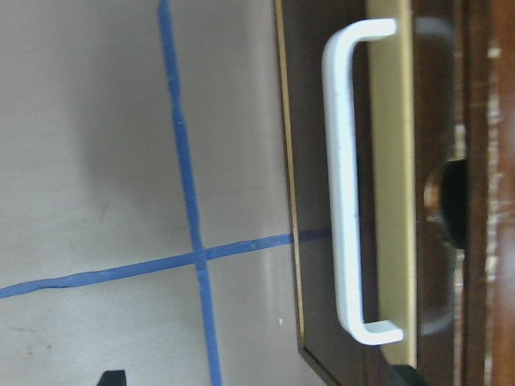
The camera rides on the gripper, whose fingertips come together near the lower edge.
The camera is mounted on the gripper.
Looking down the gripper's axis, how far ahead of the tips is the white handle located at [339, 101]? 5.8 cm
From the hand camera, give the white handle located at [339, 101]'s vertical offset from the gripper centerline. up: 11.0 cm
how much do we shift the wrist sideways to center the fingers on the white handle located at [339, 101] right: 4.4 cm
